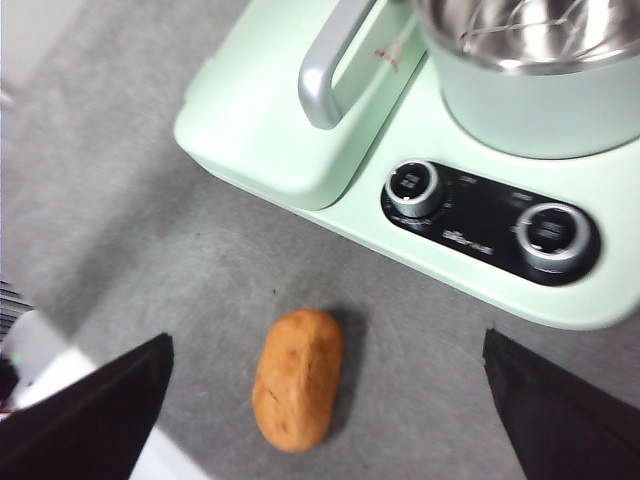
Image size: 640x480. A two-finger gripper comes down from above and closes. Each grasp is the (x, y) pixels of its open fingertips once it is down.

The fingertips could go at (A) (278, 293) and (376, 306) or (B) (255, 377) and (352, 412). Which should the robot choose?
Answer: B

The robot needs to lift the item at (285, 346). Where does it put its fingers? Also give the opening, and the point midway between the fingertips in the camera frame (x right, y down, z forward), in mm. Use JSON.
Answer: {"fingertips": [[249, 382], [360, 383]], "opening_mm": 87, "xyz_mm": [-18, 103, 321]}

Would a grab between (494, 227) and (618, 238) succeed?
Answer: Yes

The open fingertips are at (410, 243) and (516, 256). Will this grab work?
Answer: No

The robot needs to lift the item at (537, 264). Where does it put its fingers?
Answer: [[497, 238], [612, 247]]

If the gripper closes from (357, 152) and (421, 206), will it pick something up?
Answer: No

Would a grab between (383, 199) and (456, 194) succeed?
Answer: Yes

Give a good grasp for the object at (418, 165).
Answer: [[383, 157], [457, 232]]

